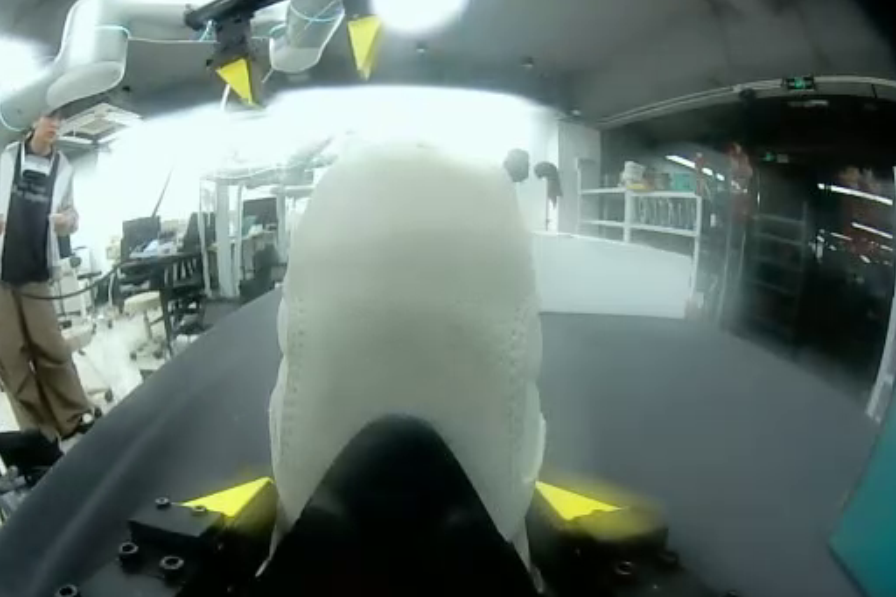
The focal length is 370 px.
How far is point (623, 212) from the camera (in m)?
3.794
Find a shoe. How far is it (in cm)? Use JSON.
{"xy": [408, 317], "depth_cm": 7.3}
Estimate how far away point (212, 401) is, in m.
0.214
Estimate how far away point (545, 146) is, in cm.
430.1
